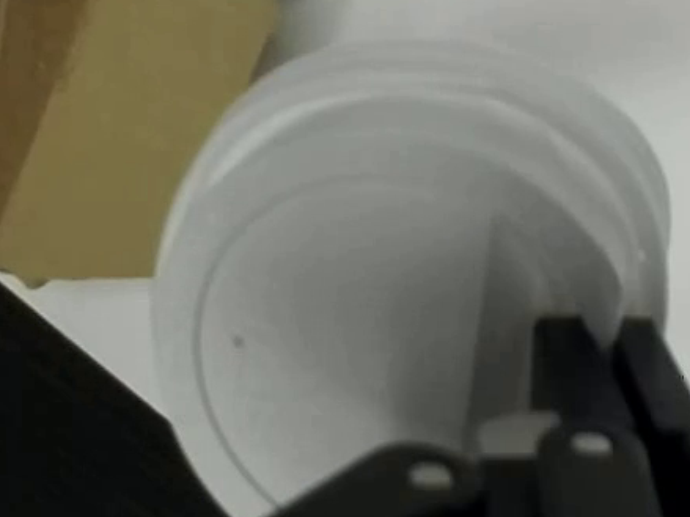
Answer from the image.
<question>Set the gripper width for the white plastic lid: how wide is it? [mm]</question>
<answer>82</answer>
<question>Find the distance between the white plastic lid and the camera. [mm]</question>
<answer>167</answer>
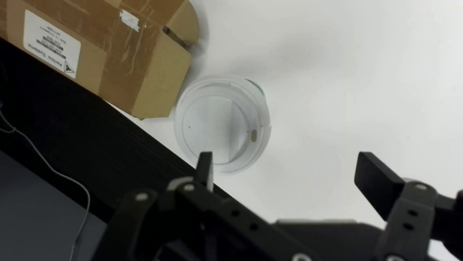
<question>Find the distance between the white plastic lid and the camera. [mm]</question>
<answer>233</answer>
